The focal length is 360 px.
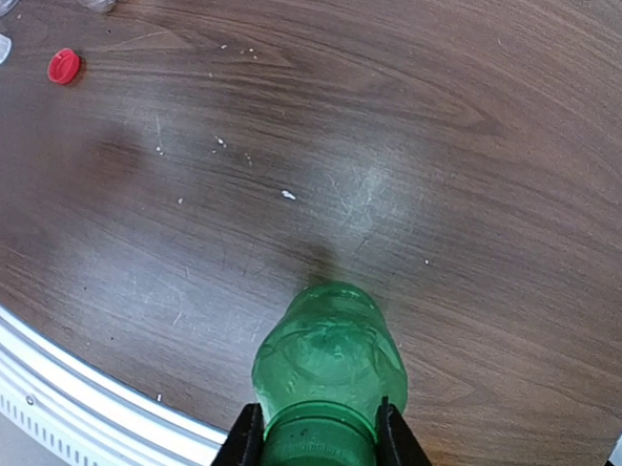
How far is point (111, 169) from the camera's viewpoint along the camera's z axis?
24.1 centimetres

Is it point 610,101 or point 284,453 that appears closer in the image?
point 284,453

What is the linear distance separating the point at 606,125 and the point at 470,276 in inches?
7.26

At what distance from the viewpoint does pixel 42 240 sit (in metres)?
0.25

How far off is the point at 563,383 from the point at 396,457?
0.825 feet

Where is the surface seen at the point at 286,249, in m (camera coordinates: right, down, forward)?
(-0.016, 0.011, 0.233)

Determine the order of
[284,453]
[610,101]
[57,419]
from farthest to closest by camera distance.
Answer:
[57,419]
[610,101]
[284,453]

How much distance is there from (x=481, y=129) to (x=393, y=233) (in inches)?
3.90

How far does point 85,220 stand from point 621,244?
17.14 inches

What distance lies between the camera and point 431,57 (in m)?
0.23

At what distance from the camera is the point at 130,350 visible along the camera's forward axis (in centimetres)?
24.0

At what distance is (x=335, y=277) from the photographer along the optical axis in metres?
0.23

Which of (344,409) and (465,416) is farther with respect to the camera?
(465,416)

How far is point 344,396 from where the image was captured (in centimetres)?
9.4

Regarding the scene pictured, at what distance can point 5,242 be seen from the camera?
249mm

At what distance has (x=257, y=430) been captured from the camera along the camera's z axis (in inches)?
3.33

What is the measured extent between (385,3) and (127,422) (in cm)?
39.1

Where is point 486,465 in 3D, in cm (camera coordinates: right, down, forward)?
(14.3, 18.9, 22.3)

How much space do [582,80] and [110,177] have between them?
1.280 ft

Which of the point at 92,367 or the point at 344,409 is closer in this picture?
the point at 344,409

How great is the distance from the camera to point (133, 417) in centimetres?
23.9

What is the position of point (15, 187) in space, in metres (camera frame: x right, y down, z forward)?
(-0.273, -0.042, 0.249)

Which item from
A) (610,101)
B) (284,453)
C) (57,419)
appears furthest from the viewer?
(57,419)
